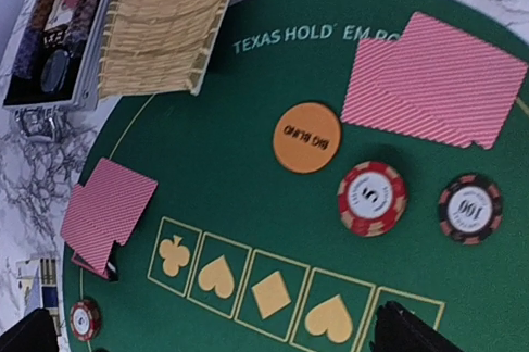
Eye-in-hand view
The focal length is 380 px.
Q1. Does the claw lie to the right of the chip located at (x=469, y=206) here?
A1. no

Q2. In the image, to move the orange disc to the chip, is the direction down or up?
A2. down

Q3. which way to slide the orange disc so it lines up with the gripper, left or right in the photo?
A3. left

